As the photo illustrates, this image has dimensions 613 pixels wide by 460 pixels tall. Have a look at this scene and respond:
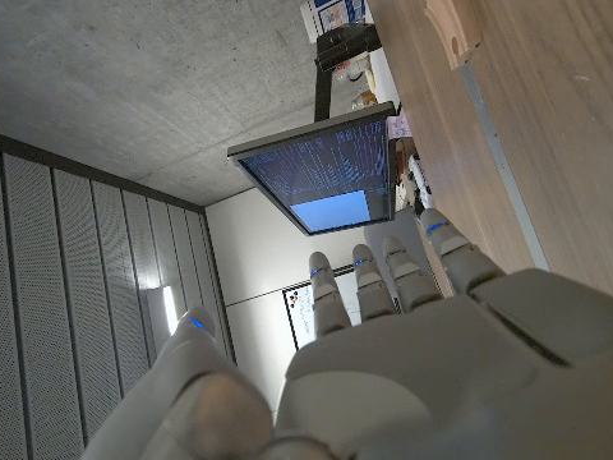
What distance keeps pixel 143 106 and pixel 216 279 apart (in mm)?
1486

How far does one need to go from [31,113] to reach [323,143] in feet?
4.41

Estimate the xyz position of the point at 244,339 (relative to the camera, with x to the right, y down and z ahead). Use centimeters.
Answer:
(-53.8, 87.9, 243.9)

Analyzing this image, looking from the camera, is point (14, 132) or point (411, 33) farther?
point (14, 132)

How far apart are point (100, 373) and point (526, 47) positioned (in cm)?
180.0

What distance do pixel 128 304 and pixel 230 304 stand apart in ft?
3.21

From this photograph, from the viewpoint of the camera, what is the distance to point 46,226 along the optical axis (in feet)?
4.41

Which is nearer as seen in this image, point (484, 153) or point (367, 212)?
point (484, 153)

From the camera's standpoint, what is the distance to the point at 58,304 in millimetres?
1285

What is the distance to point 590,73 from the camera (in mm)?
141

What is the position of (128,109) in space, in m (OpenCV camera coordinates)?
(-0.828, -0.513, 1.360)

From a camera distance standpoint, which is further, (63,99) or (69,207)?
(69,207)

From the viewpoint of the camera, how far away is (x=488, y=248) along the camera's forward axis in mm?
321

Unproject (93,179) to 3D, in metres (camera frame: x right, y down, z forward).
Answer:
(-1.230, -0.265, 1.679)

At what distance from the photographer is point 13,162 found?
4.270ft

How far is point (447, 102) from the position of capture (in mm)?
324

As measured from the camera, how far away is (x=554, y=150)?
0.583ft

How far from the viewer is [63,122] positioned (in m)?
1.31

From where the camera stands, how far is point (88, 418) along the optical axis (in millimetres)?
1248

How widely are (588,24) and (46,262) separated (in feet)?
5.77

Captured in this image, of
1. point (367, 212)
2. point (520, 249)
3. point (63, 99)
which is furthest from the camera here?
point (63, 99)

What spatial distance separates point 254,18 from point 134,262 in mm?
1426

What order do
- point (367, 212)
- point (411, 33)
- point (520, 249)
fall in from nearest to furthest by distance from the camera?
point (520, 249) → point (411, 33) → point (367, 212)
